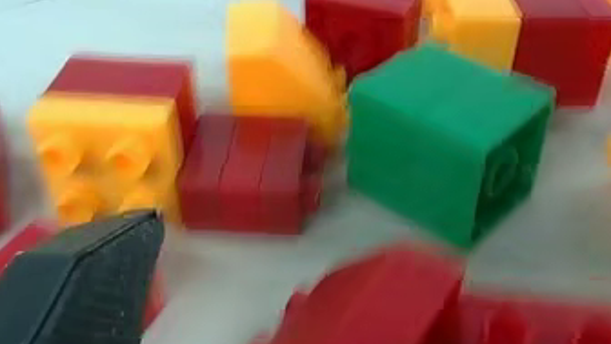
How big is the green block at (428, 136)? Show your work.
Actual size ≈ 5.3 cm
Edges: (348, 106), (535, 178)
Size in the image = sqrt((535 - 348)^2 + (178 - 106)^2) = 200 px
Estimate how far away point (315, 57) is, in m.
0.211
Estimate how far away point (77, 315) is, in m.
0.073
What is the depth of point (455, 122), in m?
0.172
